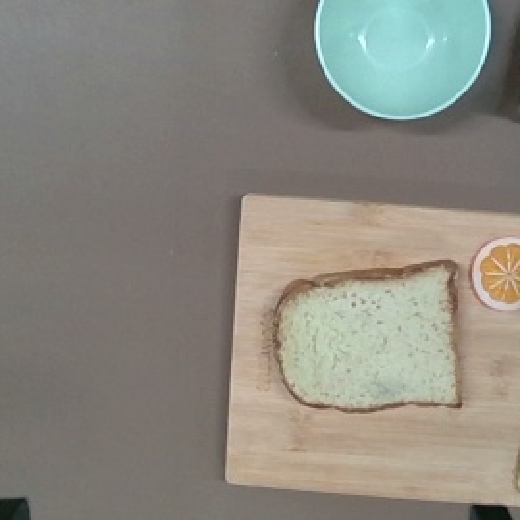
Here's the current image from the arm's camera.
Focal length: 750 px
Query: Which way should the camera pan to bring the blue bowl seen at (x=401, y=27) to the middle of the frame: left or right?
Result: right
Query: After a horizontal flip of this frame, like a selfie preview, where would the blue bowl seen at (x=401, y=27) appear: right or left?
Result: left
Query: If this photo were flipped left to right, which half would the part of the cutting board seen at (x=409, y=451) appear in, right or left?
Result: left
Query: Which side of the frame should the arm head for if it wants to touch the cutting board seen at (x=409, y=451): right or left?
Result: right
